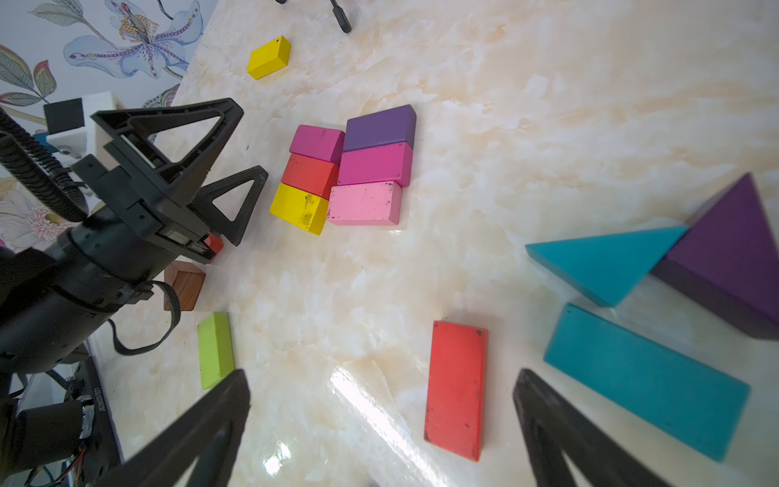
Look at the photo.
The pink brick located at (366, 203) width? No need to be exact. 3 centimeters.
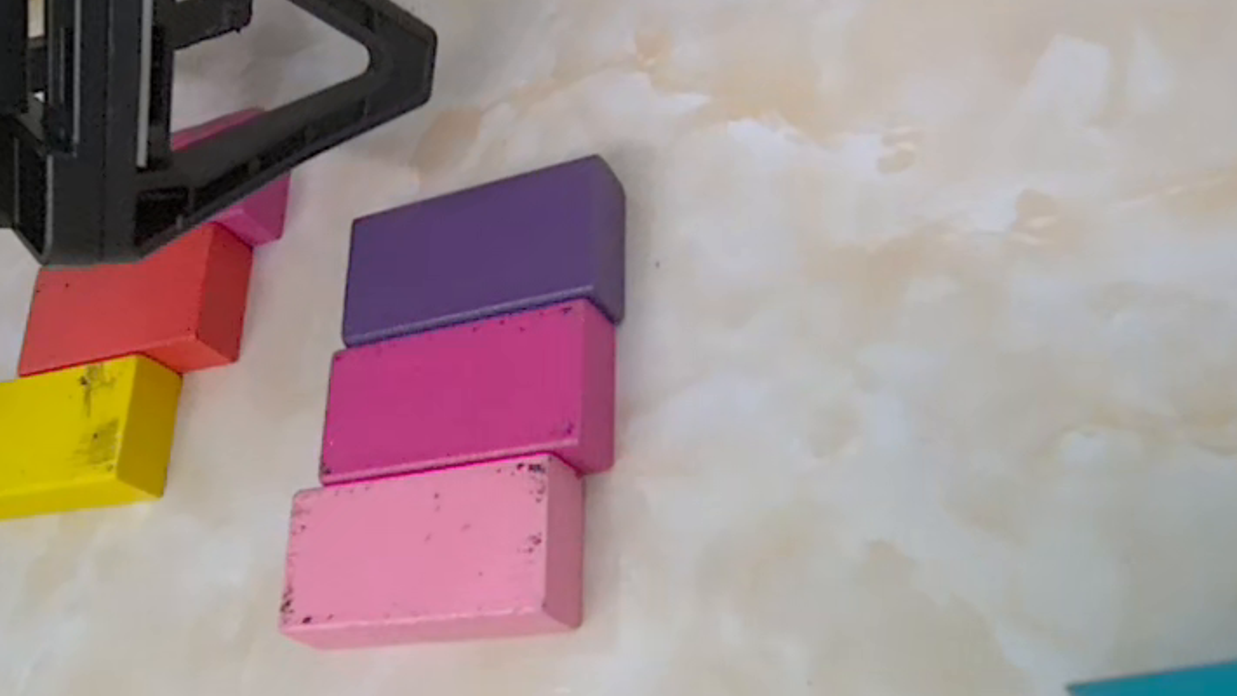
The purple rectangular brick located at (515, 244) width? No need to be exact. 3 centimeters.
